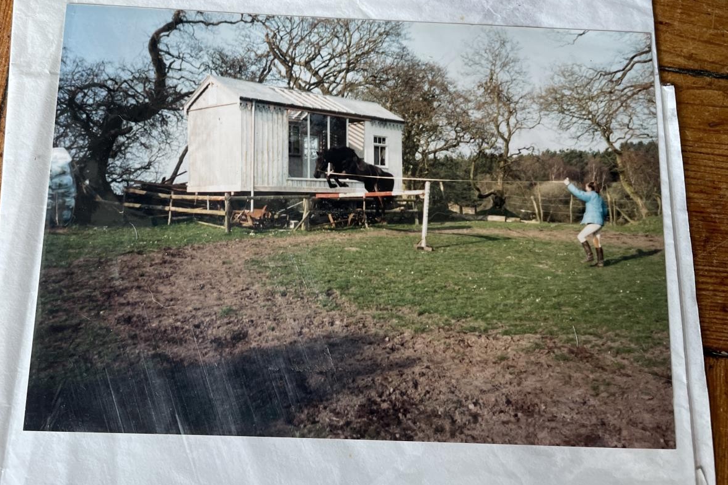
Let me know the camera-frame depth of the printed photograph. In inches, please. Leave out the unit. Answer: 6.4
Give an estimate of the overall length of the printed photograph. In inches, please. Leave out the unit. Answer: 5.9
